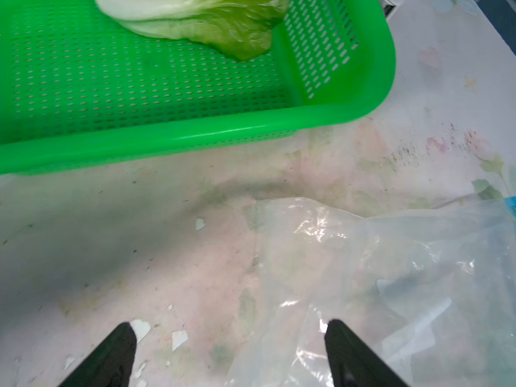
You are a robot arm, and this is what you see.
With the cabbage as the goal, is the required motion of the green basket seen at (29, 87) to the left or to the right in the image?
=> Right
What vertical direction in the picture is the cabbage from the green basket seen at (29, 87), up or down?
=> Up
